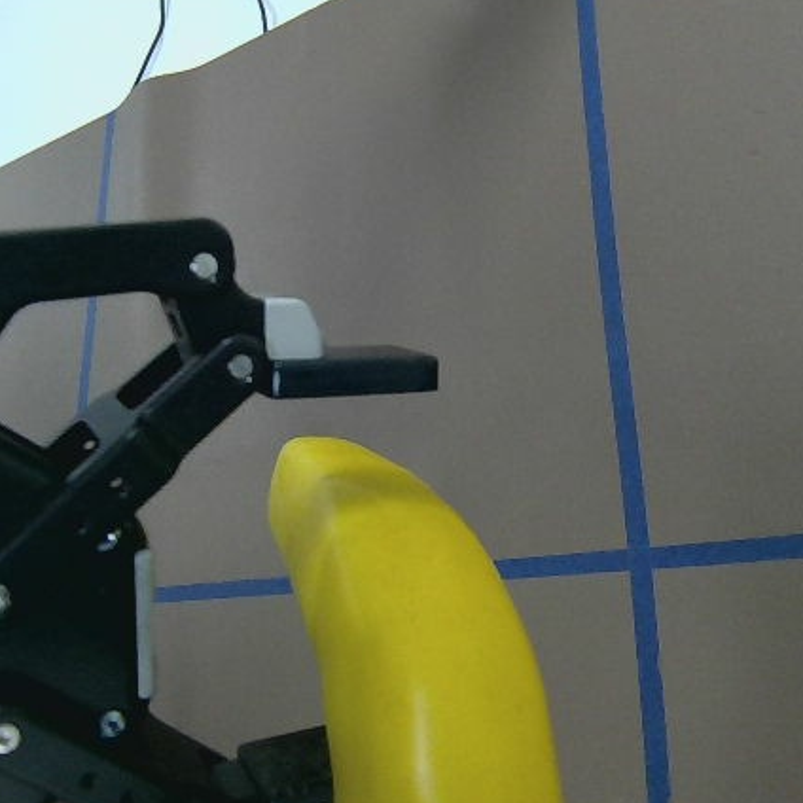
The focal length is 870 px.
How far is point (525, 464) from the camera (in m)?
0.44
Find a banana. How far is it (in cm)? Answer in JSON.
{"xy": [434, 701], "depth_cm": 12.8}
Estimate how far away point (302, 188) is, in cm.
57.4
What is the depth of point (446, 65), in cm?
53.1
